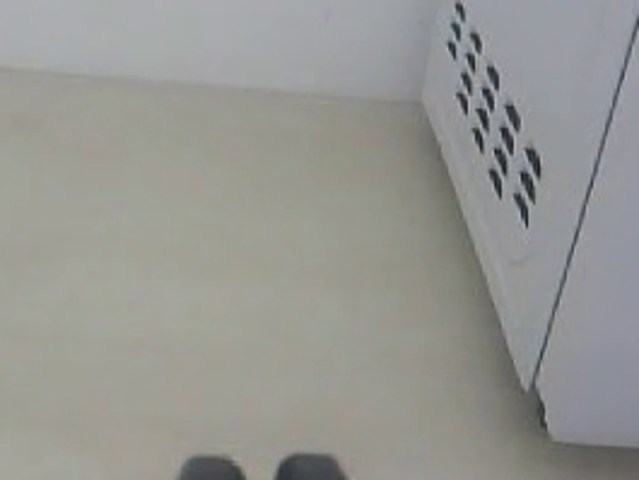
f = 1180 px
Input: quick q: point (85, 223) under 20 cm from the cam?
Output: No
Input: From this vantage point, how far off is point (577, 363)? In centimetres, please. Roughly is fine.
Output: Roughly 40 cm.
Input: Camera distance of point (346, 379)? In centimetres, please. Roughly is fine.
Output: Maybe 46 cm.
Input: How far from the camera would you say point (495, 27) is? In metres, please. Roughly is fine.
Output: Depth: 0.53 m.
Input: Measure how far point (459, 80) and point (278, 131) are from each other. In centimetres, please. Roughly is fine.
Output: roughly 11 cm
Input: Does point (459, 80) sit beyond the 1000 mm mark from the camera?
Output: No
